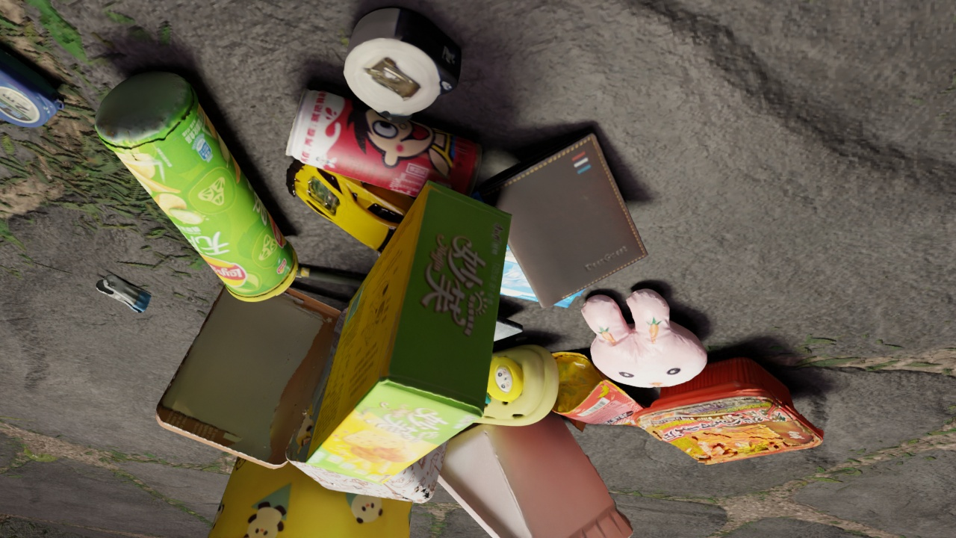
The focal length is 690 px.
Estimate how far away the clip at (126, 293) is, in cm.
76.7
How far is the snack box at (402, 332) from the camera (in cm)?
51.3
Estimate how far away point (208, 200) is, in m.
0.519
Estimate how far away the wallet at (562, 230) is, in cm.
53.1
